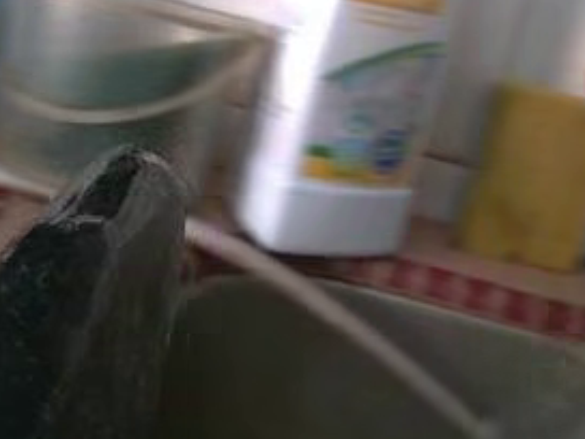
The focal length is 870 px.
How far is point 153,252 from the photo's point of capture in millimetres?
90

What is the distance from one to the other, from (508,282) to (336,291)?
0.292 feet

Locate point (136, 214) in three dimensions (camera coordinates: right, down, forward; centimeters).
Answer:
(-1.5, -0.1, 8.4)

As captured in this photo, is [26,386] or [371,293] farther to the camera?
[371,293]

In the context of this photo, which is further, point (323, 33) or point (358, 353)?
point (358, 353)

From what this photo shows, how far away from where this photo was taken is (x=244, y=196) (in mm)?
406

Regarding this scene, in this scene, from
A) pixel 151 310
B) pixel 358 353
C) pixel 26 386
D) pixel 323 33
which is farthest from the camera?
pixel 358 353

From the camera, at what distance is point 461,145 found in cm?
47.3

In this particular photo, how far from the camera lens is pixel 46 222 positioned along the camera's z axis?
80mm

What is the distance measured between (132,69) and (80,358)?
315mm

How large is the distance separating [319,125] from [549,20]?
0.156m

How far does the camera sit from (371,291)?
0.410 meters

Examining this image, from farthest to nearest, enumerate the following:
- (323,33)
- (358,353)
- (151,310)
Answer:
(358,353), (323,33), (151,310)

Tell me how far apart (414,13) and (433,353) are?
16.1cm

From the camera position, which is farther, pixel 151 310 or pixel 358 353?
pixel 358 353

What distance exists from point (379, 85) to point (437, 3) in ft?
0.142

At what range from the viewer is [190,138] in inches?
15.20

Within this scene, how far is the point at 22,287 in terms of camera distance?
7.0 cm

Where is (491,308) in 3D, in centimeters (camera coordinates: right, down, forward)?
(9.5, 4.2, 41.4)

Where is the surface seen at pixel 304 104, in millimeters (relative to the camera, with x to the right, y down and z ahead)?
(5, -50, 372)

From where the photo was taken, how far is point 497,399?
16.56 inches

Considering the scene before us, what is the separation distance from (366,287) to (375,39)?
0.117 metres

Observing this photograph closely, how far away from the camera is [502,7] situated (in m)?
0.446
